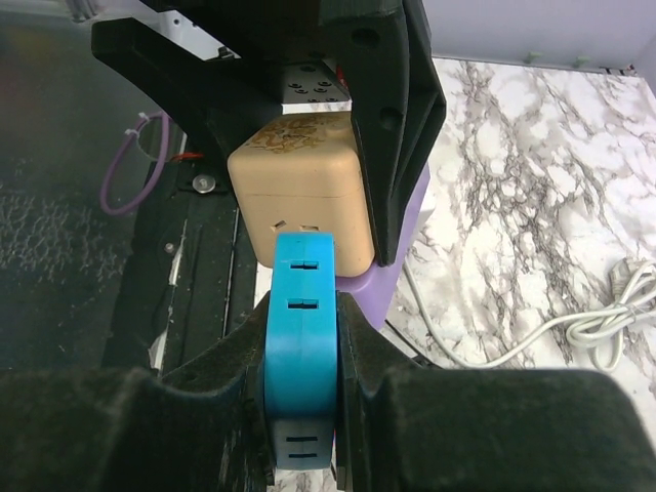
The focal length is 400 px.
Operator: how far is the point at 220,260 from the point at 328,174 in real life
(A) 21 centimetres
(B) 6 centimetres
(C) 38 centimetres
(D) 11 centimetres
Robot: (C) 38 centimetres
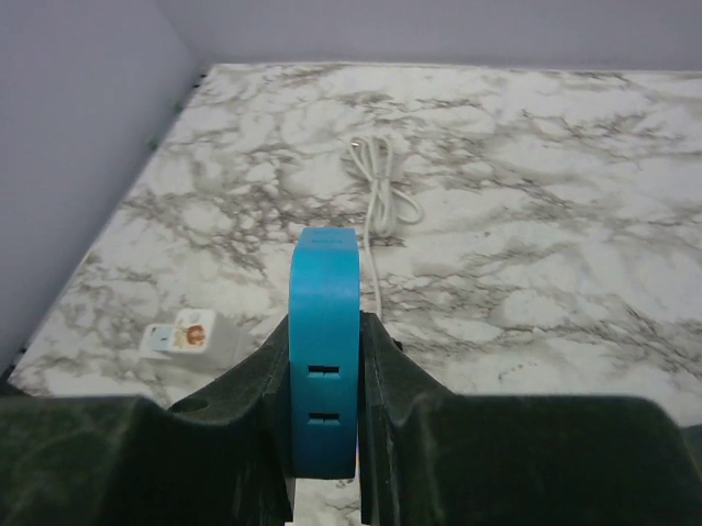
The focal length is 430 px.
Operator: how far is the point at 181,119 from the point at 606,47 in real life
(A) 139 centimetres
(B) 74 centimetres
Robot: (B) 74 centimetres
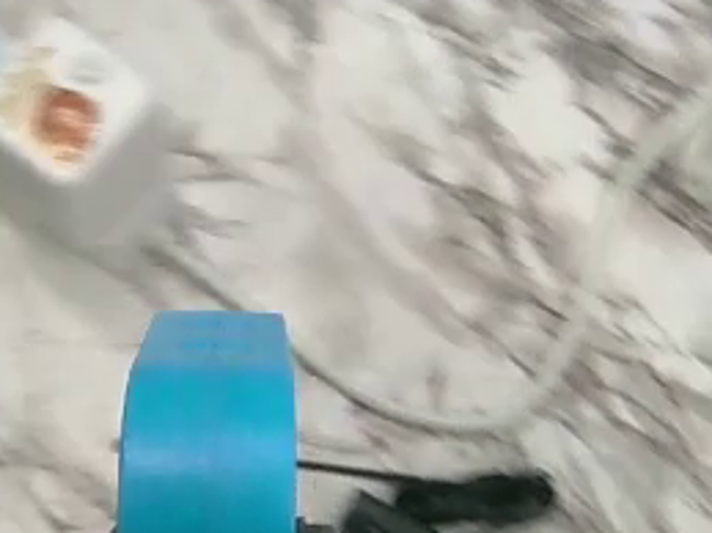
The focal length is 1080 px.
Operator: how far is the point at 413,451 from the point at 452,70 in real life
(A) 18 centimetres
(B) 10 centimetres
Robot: (A) 18 centimetres
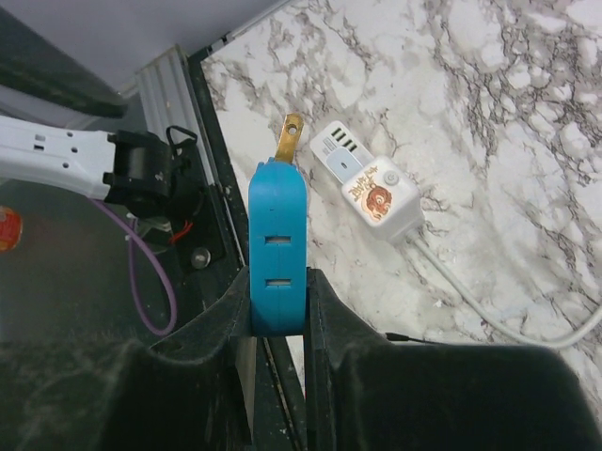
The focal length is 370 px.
Operator: how far is the point at 124,45 from the point at 143,68 in real life
(A) 5 centimetres
(B) 9 centimetres
Robot: (A) 5 centimetres
